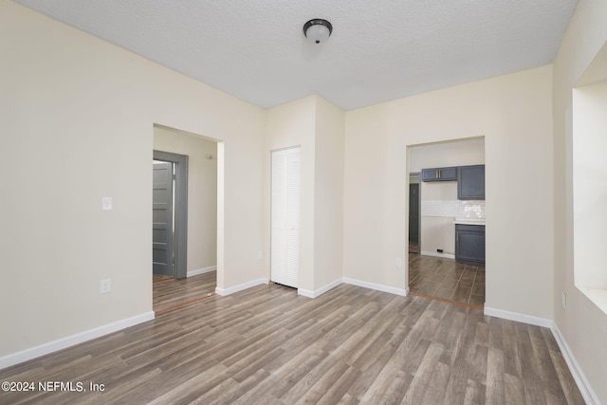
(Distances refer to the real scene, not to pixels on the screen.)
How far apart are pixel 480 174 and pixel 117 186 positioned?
6452 mm

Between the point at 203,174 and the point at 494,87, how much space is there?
4567 millimetres

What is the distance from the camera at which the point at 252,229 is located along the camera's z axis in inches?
154

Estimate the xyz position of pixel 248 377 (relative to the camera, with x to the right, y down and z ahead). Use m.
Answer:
(-0.41, 1.30, 1.85)

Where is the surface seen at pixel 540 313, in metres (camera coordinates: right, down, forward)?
(2.53, 1.19, 2.65)

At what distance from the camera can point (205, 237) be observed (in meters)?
4.73

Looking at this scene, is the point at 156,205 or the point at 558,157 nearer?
the point at 558,157

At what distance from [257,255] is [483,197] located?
16.2 ft

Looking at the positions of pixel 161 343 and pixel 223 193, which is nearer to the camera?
pixel 161 343

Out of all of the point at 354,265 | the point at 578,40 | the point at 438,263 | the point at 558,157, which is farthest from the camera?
the point at 438,263

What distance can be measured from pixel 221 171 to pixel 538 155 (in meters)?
3.81

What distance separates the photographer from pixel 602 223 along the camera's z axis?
184 cm

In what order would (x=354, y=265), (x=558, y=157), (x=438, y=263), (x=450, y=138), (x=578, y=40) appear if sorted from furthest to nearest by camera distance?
(x=438, y=263)
(x=354, y=265)
(x=450, y=138)
(x=558, y=157)
(x=578, y=40)

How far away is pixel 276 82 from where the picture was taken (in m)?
3.16

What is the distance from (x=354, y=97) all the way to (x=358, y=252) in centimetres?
236

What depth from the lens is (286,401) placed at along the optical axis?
5.29 feet

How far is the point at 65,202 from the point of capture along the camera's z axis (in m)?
2.19

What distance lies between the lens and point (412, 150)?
6.82m

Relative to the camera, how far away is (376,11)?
197 cm

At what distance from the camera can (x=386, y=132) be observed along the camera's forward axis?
3.72 m

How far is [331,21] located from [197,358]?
3025 millimetres

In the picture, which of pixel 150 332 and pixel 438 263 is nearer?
pixel 150 332

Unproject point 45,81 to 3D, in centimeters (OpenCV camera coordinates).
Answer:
(-218, -103, 210)
